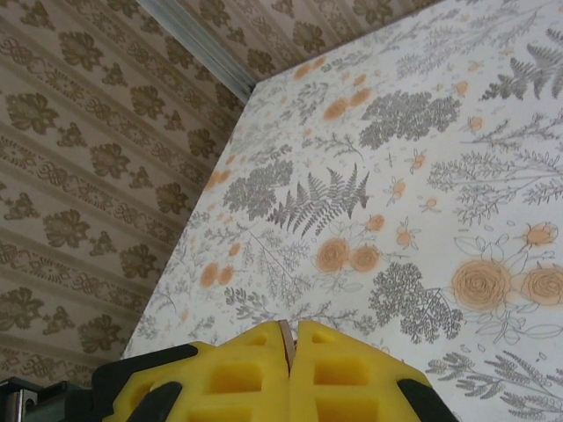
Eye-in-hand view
> Is the point at (223, 93) out past 20 in from the camera?
Yes.
> In this picture, how far from the camera is the point at (149, 342)? (in inches)
Approximately 20.5 in.
> Guess how far the key near (285, 341) is from the lens. (in inches)
Approximately 3.1 in.
> how far away is the point at (456, 216) from the camera in this shot
(in inches)
Approximately 11.7 in.
